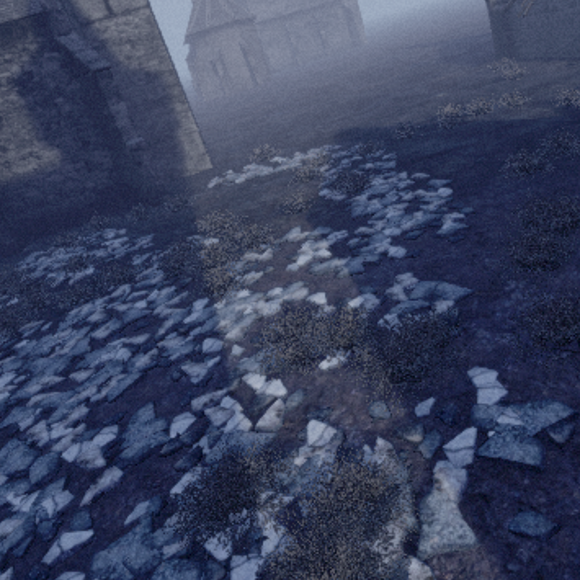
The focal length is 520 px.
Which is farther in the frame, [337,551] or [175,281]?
[175,281]

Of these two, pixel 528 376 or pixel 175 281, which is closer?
pixel 528 376

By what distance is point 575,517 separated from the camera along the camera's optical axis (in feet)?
13.7

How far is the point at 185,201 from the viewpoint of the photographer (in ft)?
56.6

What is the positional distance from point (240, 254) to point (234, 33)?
52753mm

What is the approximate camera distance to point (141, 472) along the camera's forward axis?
21.9 feet

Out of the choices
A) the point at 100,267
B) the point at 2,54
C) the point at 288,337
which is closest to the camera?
the point at 288,337

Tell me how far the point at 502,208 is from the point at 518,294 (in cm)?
324

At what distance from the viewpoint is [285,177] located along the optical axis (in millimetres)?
17210

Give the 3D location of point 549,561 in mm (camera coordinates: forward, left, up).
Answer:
(3989, -2004, -2062)

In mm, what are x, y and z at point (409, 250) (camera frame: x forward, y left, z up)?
(9408, -2224, 751)

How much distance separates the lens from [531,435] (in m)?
4.93

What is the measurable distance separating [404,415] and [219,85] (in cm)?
5993

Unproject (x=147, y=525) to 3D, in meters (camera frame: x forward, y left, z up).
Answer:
(5.80, 1.39, -2.34)

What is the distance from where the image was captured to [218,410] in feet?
23.1

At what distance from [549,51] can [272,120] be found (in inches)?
612

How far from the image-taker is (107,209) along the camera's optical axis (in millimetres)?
20235

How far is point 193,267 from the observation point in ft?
40.2

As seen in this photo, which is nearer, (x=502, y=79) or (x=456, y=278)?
(x=456, y=278)

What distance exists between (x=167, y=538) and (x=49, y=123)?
1707 centimetres

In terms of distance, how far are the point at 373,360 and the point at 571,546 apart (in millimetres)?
3015

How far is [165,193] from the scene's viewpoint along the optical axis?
1926 cm

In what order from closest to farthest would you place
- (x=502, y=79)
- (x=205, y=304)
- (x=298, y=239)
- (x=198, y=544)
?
(x=198, y=544)
(x=205, y=304)
(x=298, y=239)
(x=502, y=79)
